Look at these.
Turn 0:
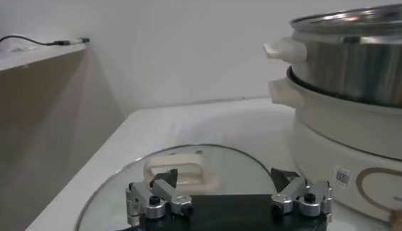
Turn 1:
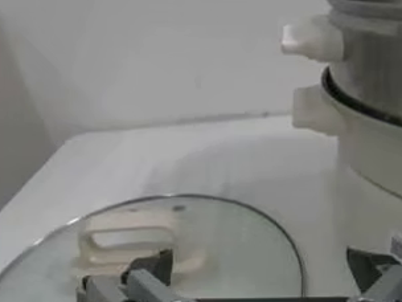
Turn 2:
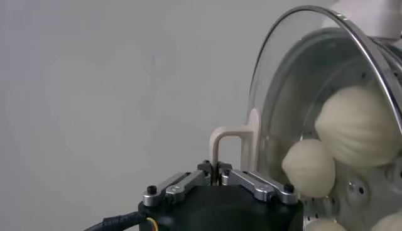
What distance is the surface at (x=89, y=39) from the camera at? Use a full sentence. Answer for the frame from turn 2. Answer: From where the picture was taken, the surface at (x=89, y=39) is about 21 inches away.
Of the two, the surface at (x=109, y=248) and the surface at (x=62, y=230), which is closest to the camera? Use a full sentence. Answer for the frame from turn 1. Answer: Of the surface at (x=109, y=248) and the surface at (x=62, y=230), the camera is closer to the surface at (x=109, y=248).
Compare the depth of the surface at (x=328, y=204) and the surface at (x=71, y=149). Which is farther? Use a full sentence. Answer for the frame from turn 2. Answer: Between the surface at (x=328, y=204) and the surface at (x=71, y=149), the greater distance from the camera belongs to the surface at (x=71, y=149).
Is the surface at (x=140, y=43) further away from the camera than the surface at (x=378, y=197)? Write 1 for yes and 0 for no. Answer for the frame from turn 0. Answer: 1
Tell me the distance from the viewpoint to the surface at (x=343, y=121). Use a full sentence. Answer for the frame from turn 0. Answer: The distance from the camera to the surface at (x=343, y=121) is 10 inches.
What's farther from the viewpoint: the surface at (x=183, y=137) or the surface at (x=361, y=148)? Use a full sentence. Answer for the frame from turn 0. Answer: Of the surface at (x=183, y=137) and the surface at (x=361, y=148), the one with the larger depth is the surface at (x=183, y=137).
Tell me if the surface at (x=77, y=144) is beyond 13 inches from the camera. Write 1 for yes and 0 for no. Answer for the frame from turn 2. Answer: 1
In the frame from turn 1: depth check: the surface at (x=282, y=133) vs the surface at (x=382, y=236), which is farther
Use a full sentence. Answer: In terms of distance to the camera, between the surface at (x=282, y=133) and the surface at (x=382, y=236) the larger belongs to the surface at (x=282, y=133).
